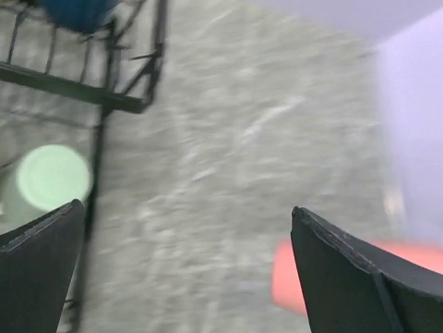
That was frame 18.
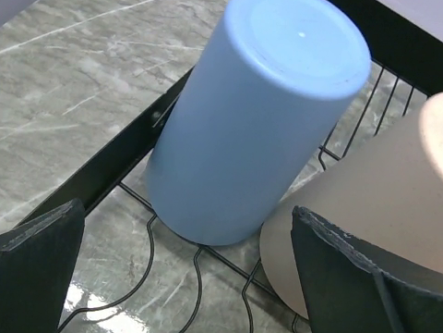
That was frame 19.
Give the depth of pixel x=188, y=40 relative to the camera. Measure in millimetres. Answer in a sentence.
Measured from the camera, pixel x=188, y=40 is 346 mm away.
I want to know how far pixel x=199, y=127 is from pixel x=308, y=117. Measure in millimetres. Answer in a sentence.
The real-world distance between pixel x=199, y=127 and pixel x=308, y=117 is approximately 48 mm.
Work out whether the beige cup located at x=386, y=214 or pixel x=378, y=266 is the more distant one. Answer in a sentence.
Looking at the beige cup located at x=386, y=214 and pixel x=378, y=266, the one further back is the beige cup located at x=386, y=214.
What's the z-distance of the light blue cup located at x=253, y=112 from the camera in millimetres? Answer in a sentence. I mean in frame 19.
Measured from the camera, the light blue cup located at x=253, y=112 is 134 mm away.
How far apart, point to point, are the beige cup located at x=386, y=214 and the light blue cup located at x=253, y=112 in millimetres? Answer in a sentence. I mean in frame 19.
The Euclidean distance from the beige cup located at x=386, y=214 to the light blue cup located at x=253, y=112 measures 66 mm.
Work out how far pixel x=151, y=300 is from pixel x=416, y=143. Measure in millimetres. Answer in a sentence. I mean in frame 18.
The Euclidean distance from pixel x=151, y=300 to pixel x=416, y=143 measures 689 mm.
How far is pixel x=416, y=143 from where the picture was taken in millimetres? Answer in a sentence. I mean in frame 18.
The estimated depth of pixel x=416, y=143 from the camera is 844 mm.
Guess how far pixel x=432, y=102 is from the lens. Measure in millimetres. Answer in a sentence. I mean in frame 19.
Pixel x=432, y=102 sits 141 mm from the camera.
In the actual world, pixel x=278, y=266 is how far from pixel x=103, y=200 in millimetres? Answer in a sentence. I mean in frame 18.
The real-world distance between pixel x=278, y=266 and pixel x=103, y=200 is approximately 266 mm.
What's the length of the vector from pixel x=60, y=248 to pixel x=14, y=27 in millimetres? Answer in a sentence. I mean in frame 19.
From pixel x=60, y=248 to pixel x=14, y=27 it is 252 mm.
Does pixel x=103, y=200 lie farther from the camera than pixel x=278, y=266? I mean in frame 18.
yes
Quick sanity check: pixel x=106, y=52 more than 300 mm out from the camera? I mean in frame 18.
yes
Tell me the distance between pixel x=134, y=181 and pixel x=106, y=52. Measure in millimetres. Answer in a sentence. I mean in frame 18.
Pixel x=134, y=181 and pixel x=106, y=52 are 193 mm apart.
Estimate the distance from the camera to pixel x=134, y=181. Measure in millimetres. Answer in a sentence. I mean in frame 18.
The depth at pixel x=134, y=181 is 504 mm.
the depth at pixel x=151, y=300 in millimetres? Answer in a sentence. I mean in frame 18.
From the lens, pixel x=151, y=300 is about 479 mm away.
